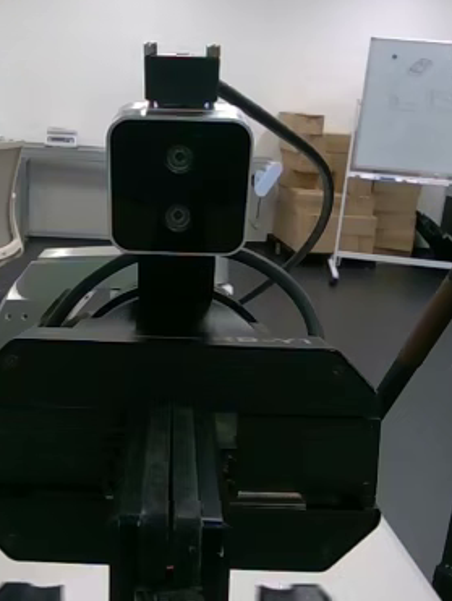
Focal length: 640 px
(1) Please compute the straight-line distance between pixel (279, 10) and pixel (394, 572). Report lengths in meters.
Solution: 5.01 meters.
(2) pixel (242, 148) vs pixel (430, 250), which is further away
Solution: Pixel (430, 250).
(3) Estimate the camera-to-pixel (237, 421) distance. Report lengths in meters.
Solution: 0.18 meters.
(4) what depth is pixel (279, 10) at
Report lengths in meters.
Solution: 5.01 meters.
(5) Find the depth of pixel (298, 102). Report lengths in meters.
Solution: 5.25 meters.
